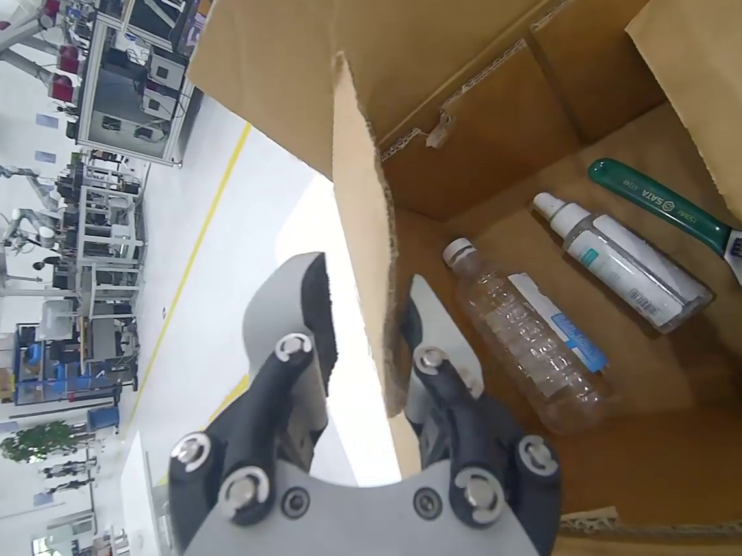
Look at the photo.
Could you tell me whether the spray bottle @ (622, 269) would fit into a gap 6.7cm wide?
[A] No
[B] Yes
B
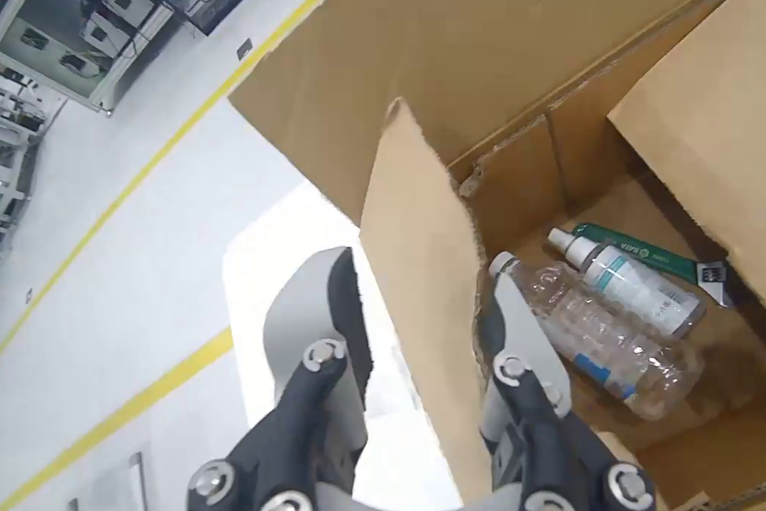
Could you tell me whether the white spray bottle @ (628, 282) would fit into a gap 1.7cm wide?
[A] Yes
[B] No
B
